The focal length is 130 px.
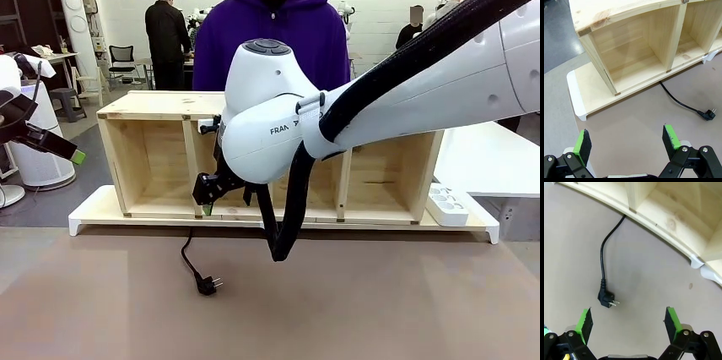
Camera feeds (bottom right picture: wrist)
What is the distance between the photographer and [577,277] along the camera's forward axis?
34.1cm

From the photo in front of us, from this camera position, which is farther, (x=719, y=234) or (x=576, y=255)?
(x=576, y=255)

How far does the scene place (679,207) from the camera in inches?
10.54

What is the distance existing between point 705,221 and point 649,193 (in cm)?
14.5

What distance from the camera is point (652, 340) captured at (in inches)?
12.90

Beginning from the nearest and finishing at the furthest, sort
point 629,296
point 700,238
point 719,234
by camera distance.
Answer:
1. point 719,234
2. point 700,238
3. point 629,296

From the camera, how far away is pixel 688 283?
1.080ft

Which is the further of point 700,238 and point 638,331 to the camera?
point 638,331

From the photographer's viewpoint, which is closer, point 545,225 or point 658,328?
point 658,328

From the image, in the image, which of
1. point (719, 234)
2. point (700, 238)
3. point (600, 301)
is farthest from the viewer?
point (600, 301)

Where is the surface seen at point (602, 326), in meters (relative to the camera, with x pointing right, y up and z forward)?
(-0.082, -0.150, 0.334)

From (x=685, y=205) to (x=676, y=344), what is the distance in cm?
29.0

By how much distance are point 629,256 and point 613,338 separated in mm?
226

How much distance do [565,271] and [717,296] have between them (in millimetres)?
431

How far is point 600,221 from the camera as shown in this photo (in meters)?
0.343

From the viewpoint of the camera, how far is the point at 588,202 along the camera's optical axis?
0.347 meters

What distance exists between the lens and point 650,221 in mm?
275

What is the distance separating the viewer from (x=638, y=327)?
0.330 meters

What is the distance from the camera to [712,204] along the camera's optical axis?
26.5cm

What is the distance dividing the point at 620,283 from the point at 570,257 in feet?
0.522

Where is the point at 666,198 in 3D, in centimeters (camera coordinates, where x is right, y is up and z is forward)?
(7.9, 16.5, 27.0)

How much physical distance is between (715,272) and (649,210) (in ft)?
0.660

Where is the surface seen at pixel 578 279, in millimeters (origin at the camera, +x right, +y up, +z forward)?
(-145, -22, 340)
